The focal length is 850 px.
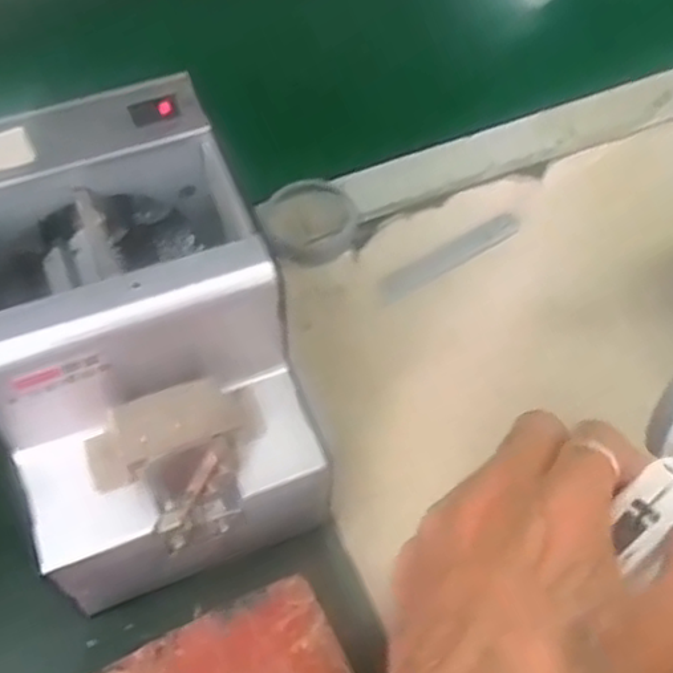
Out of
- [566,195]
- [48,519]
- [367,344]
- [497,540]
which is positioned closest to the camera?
[497,540]

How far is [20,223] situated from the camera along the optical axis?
1.199ft

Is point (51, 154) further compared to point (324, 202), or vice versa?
point (324, 202)

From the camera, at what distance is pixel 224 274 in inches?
12.99

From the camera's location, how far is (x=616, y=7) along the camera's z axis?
1.376 metres

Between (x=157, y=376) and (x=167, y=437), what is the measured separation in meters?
0.034

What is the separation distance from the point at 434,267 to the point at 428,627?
27.5 cm

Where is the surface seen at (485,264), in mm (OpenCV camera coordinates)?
(89, -43, 510)

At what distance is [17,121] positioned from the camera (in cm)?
36.3

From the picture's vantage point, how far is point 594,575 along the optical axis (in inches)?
10.25

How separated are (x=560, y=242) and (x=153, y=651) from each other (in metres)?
0.327

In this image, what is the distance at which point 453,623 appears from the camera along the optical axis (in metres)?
0.263

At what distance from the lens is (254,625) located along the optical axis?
0.357m

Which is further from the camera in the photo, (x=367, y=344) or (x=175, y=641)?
(x=367, y=344)

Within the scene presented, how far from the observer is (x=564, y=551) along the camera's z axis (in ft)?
0.849

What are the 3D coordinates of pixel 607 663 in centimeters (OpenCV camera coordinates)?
(8.1, 9.7, 25.0)

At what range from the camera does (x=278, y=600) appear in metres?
0.363

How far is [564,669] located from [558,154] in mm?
377

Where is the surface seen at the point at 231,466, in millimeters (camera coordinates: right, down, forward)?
(-43, 54, 349)

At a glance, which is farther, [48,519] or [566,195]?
[566,195]

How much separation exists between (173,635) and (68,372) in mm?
122

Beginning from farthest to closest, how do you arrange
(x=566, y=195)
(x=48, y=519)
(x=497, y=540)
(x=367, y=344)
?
(x=566, y=195)
(x=367, y=344)
(x=48, y=519)
(x=497, y=540)

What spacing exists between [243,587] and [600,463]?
0.201 meters
